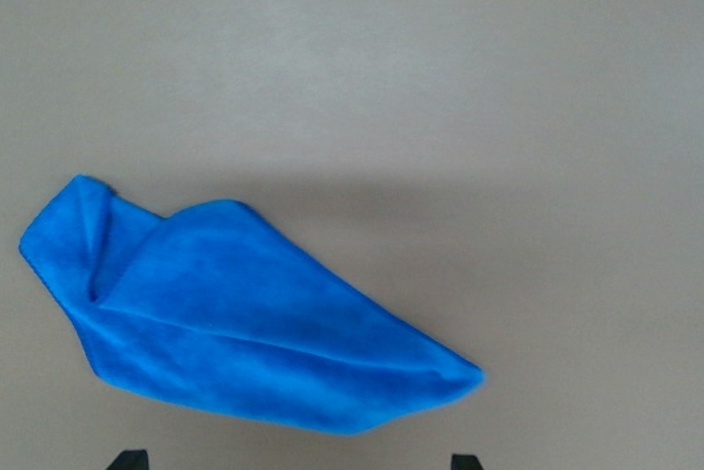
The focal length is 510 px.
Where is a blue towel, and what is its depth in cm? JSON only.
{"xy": [197, 310], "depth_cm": 39.0}
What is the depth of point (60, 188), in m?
0.368
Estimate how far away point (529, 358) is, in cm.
42.1
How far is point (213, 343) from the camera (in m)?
0.399
